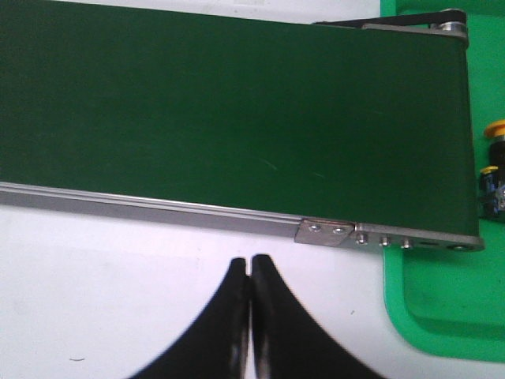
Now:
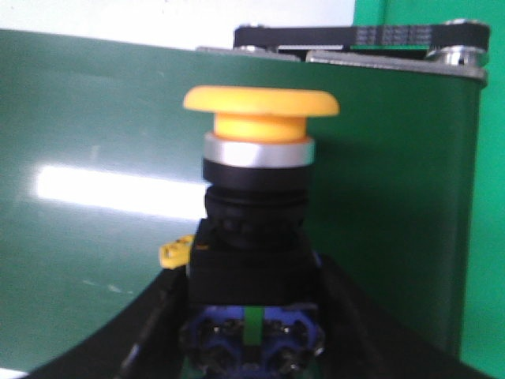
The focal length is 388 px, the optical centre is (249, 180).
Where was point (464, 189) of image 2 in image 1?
[464, 97]
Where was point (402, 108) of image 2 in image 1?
[421, 52]
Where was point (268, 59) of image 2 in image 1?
[336, 26]
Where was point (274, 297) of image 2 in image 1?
moved
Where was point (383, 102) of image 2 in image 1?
[408, 49]
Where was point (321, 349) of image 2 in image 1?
on the gripper
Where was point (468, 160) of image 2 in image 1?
[464, 81]
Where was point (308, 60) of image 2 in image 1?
[360, 28]
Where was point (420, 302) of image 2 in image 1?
[447, 158]
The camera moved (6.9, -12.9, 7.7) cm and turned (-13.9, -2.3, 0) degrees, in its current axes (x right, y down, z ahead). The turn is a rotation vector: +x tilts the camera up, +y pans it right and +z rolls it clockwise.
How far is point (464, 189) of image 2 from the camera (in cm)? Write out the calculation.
Same point in image 1: (464, 97)
Lens distortion: small
With the camera's turn undone = (464, 97) rotated by (13.9, 2.3, 0) degrees = (505, -13)
Shift in y = -13 - 189 = -202 px
Pixels from centre = -13 - 180 = -193 px
Depth = (focal length × move down - pixels from centre × move ahead) / shift = (388 × (-12.9) - (-193) × 7.7) / (-202) = (-5005.2 - (-1486.1)) / (-202) = -3519.1 / (-202) = 17.4 cm
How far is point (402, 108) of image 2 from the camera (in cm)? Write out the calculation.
Same point in image 1: (421, 52)
Lens distortion: small
With the camera's turn undone = (421, 52) rotated by (13.9, 2.3, 0) degrees = (463, -68)
Shift in y = -68 - 108 = -176 px
Pixels from centre = -68 - 180 = -248 px
Depth = (focal length × move down - pixels from centre × move ahead) / shift = (388 × (-12.9) - (-248) × 7.7) / (-176) = (-5005.2 - (-1909.6)) / (-176) = -3095.6 / (-176) = 17.6 cm
